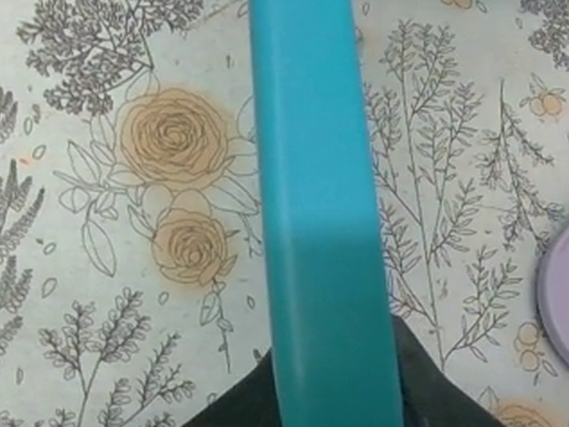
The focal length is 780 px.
The camera is separated from pixel [27, 261] by 26.0 cm.
Pixel [101, 4] lies at roughly 29.7 cm from the camera.
The segment joining pixel [381, 36] and pixel [101, 4] has a length of 11.1 cm.
Seen from the camera, pixel [381, 36] lies at a depth of 32.3 cm.
Going straight from pixel [97, 87] to pixel [411, 15] covers 13.5 cm.
Of pixel [97, 87] and pixel [435, 418], the lower depth value goes to pixel [435, 418].
The real-world distance between pixel [27, 261] and pixel [18, 225] is approximately 1.3 cm.
In the comparison between pixel [18, 225] and pixel [411, 15], the closer to the camera is pixel [18, 225].
